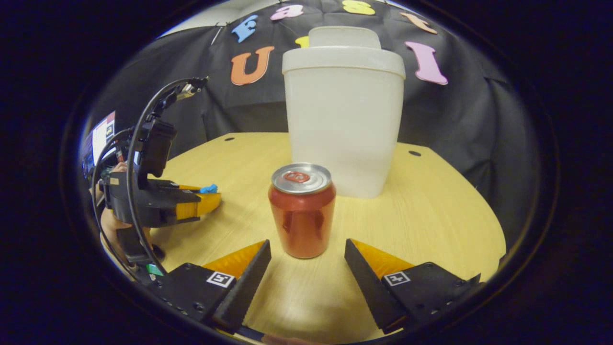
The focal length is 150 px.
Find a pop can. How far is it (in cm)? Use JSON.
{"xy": [301, 210], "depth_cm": 12.2}
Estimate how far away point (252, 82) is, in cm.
65.6
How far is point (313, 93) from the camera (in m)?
0.192
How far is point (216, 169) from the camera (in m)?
0.393
